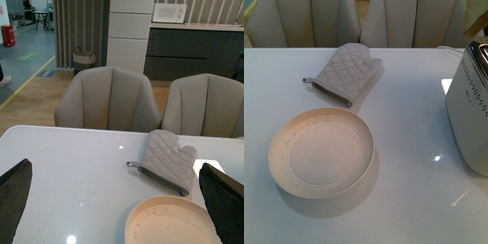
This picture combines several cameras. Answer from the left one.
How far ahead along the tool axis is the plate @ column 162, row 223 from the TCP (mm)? 195 mm
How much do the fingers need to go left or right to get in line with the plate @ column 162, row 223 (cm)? Right: 13.7 cm
